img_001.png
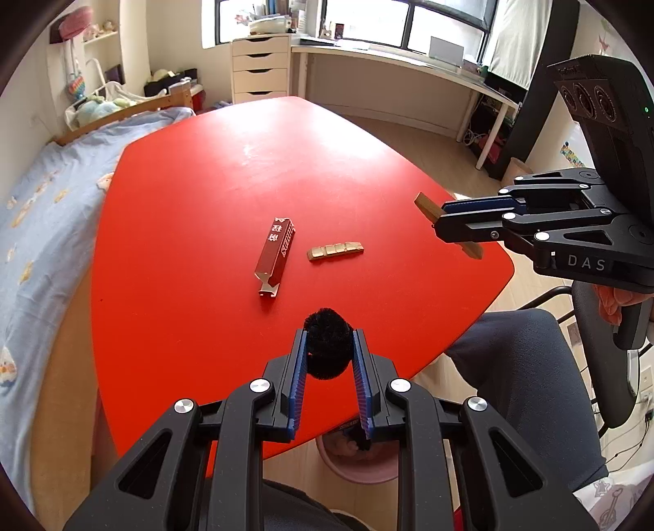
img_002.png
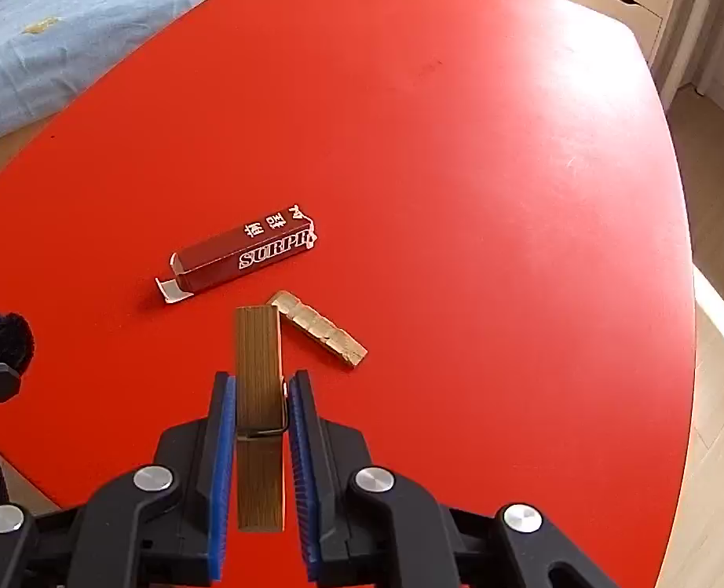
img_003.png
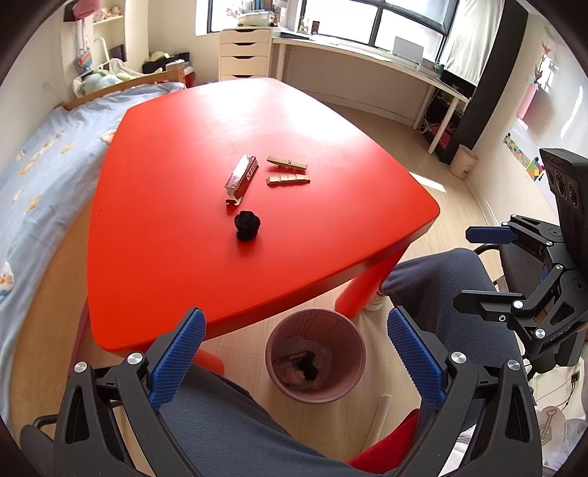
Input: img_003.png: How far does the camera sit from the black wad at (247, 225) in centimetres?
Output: 22.6 centimetres
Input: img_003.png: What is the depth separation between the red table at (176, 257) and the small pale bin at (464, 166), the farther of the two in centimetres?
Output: 104.6 centimetres
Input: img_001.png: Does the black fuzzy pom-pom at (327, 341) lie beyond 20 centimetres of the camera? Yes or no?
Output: no
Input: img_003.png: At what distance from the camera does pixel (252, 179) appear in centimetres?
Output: 29.3 centimetres
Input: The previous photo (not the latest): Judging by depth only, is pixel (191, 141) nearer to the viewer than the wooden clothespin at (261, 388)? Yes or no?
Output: no
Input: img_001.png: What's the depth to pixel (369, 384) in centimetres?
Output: 8.1 centimetres
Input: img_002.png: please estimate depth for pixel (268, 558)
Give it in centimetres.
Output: 18.9 centimetres
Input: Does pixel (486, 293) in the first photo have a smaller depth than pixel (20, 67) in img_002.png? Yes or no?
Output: yes
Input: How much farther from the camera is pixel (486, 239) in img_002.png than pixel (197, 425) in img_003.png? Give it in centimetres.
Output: 16.0 centimetres
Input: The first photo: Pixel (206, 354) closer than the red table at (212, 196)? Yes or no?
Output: yes
